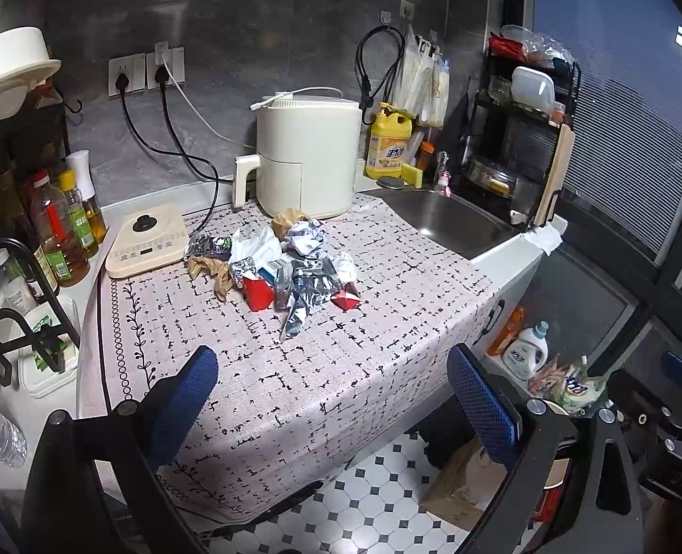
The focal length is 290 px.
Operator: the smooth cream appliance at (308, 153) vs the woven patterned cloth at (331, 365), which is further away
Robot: The smooth cream appliance.
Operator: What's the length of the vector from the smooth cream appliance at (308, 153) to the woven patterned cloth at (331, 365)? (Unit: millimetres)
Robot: 383 millimetres.
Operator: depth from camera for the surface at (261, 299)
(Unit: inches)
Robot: 15.5 inches.
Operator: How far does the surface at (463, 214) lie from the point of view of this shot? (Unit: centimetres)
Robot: 83.6 centimetres.
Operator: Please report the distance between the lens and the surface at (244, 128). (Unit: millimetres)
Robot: 622 millimetres.
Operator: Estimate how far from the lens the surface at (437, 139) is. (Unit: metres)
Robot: 0.905 metres.
